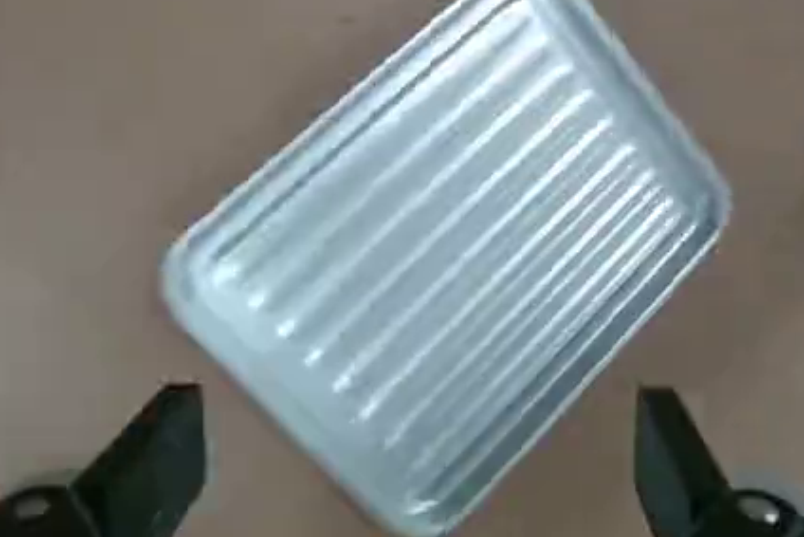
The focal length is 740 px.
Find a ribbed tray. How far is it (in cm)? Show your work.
Pixel: (446, 240)
Edge pixels: (274, 418), (653, 87)
Size in the image = √((653 - 274)² + (418 - 87)²) = 503 px
Actual size ≈ 26.2 cm
Distance = focal length · actual size / size in the image = 740 · 26.2 / 503 = 38.5 cm
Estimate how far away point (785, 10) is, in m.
0.46
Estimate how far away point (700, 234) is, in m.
0.42
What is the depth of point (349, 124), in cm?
36.9
